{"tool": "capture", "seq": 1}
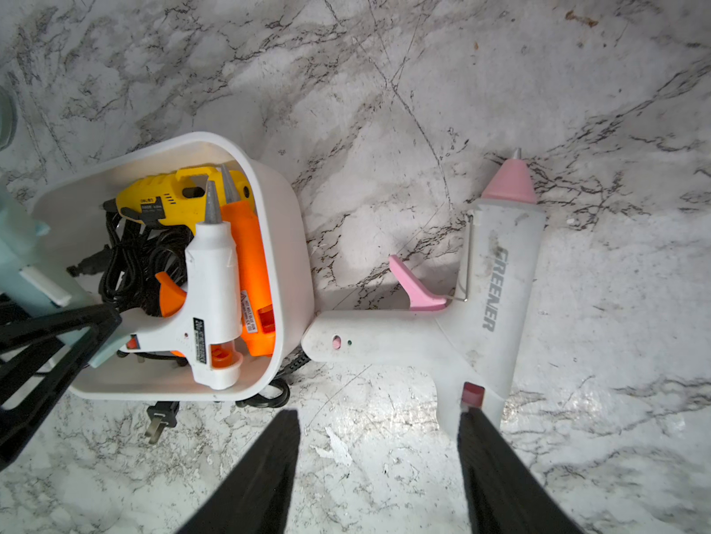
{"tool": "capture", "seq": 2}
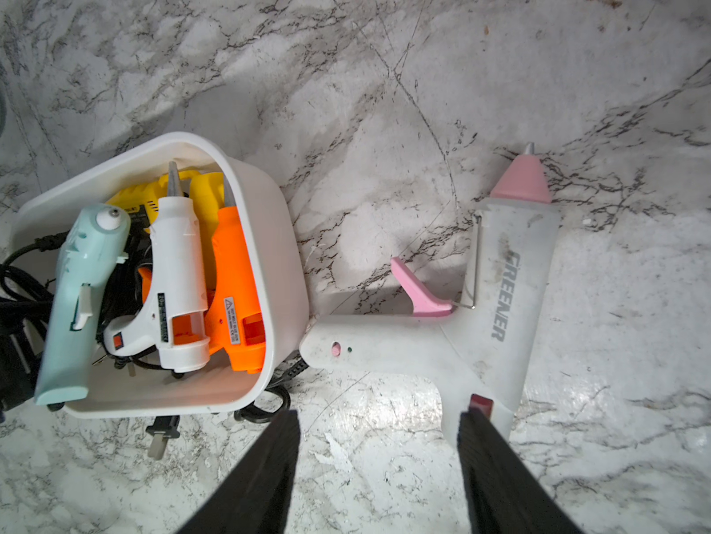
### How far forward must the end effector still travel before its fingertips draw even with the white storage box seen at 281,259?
Around 111 mm to go.

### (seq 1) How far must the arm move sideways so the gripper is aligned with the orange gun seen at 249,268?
Looks like 87 mm to the left.

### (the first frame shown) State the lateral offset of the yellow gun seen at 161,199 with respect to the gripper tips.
Estimate: 165 mm to the left.

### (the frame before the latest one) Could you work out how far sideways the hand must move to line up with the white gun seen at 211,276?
About 104 mm to the left.

